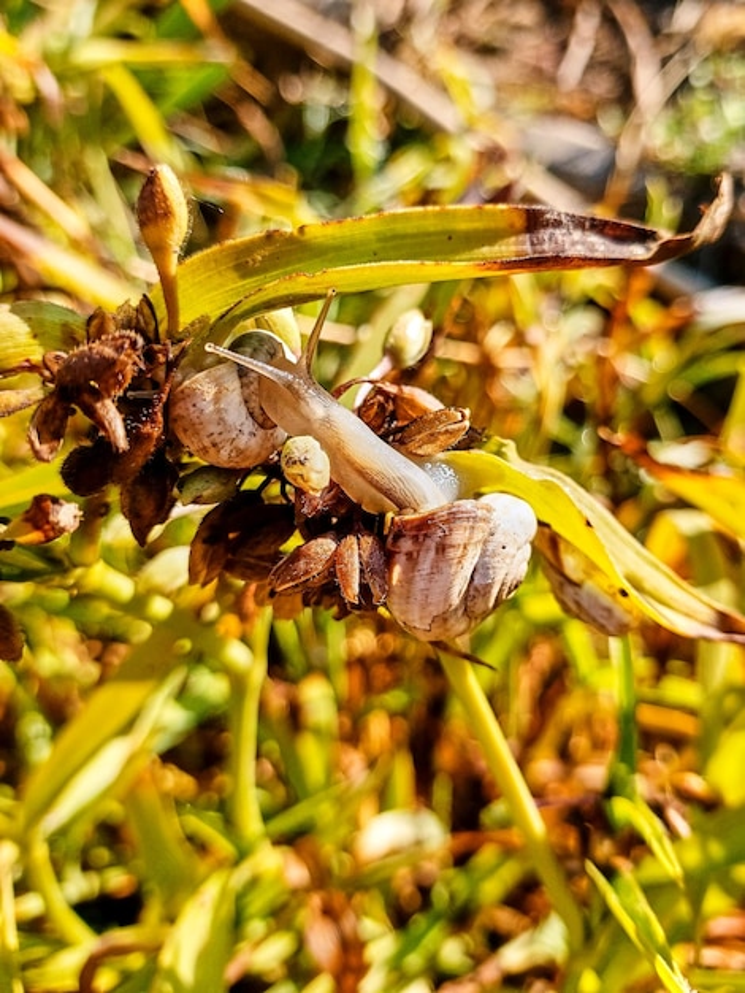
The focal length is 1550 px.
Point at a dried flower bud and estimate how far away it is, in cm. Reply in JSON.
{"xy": [165, 232], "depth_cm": 12.0}
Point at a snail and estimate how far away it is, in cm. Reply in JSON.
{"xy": [414, 497], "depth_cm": 12.3}
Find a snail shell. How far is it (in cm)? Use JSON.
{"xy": [457, 563], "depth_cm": 12.0}
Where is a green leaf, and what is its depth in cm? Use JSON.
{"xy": [417, 254], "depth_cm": 12.4}
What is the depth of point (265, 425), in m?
0.121
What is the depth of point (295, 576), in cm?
12.0
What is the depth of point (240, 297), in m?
0.124
